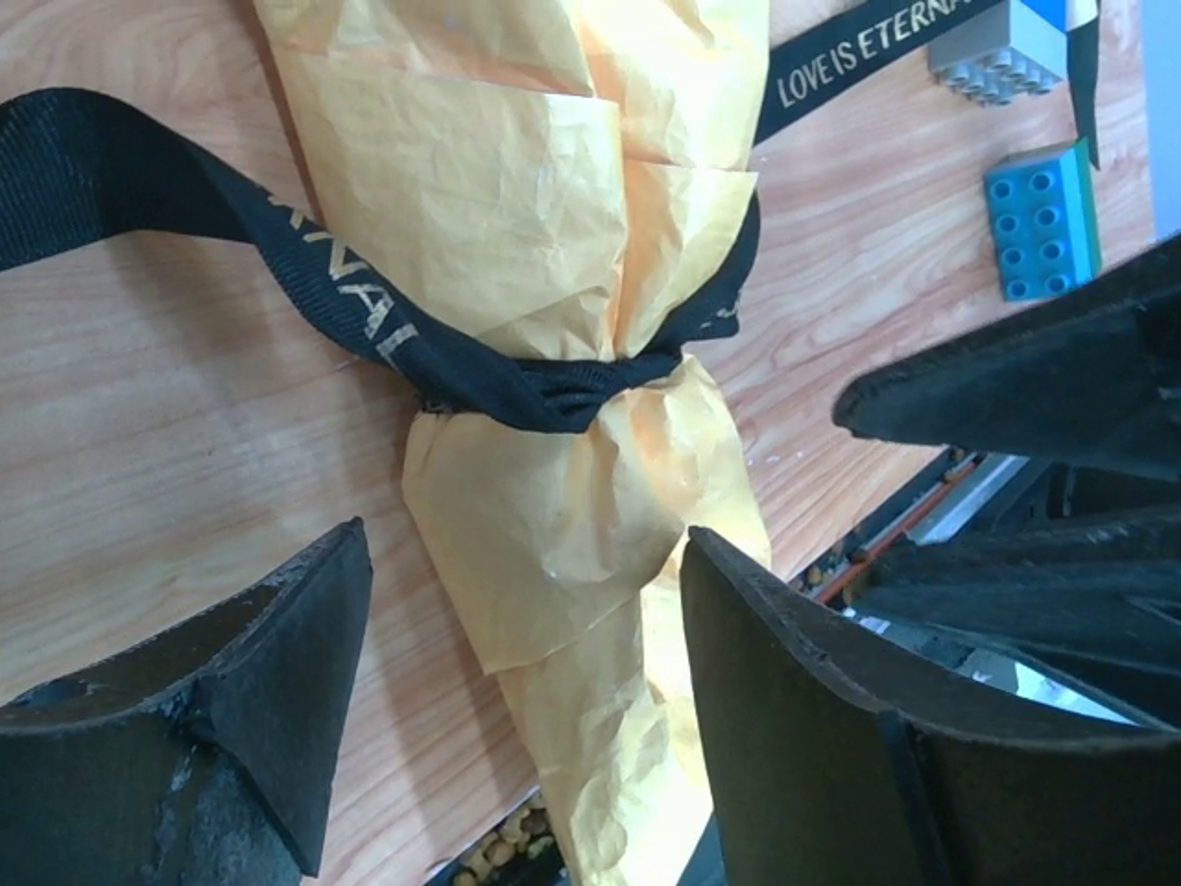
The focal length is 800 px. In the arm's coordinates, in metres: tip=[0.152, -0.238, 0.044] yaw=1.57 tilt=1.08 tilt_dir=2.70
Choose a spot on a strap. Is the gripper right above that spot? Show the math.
Strap: pixel (71, 174)
Going straight down, the gripper lands at: (525, 543)
Error right in the image ≈ -0.072 m
Error up in the image ≈ 0.060 m
Image right, in the arm's axes = (cos(yaw), sin(yaw)) = (cos(1.57), sin(1.57)) = (0.001, 1.000)
Image up, in the arm's axes = (-sin(yaw), cos(yaw)) = (-1.000, 0.001)
Move = error right × image right + error up × image up = -0.072 × (0.001, 1.000) + 0.060 × (-1.000, 0.001) = (-0.060, -0.072) m
New position = tip + move = (0.152, -0.238) + (-0.060, -0.072) = (0.092, -0.310) m
Distance to move = √((-0.060)² + (-0.072)²) = 0.094 m
Lined up (within 0.02 m)? 0.094 ≥ 0.02, so no
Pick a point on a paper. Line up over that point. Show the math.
Paper: pixel (526, 128)
Going straight down, the gripper lands at: (525, 543)
Error right in the image ≈ -0.015 m
Error up in the image ≈ 0.068 m
Image right, in the arm's axes = (cos(yaw), sin(yaw)) = (cos(1.57), sin(1.57)) = (0.001, 1.000)
Image up, in the arm's axes = (-sin(yaw), cos(yaw)) = (-1.000, 0.001)
Move = error right × image right + error up × image up = -0.015 × (0.001, 1.000) + 0.068 × (-1.000, 0.001) = (-0.068, -0.015) m
New position = tip + move = (0.152, -0.238) + (-0.068, -0.015) = (0.084, -0.253) m
Distance to move = √((-0.068)² + (-0.015)²) = 0.070 m
Lined up before moving (within 0.02 m)? 0.070 ≥ 0.02, so no
